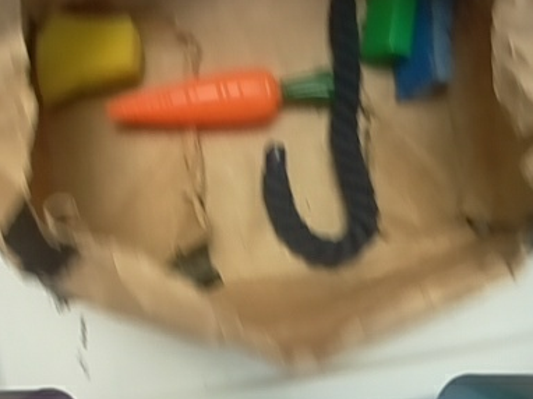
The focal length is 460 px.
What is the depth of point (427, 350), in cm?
27.6
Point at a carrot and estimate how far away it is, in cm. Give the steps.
Position in the image: (196, 99)
Edge pixels: (111, 118), (282, 93)
Size in the image = sqrt((282 - 111)^2 + (118 - 93)^2) = 173 px
Real size: about 9.5 cm
Depth = focal length * real size / size in the image = 460 * 9.5 / 173 = 25.3 cm
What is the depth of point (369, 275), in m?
0.267
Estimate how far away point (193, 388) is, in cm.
27.6
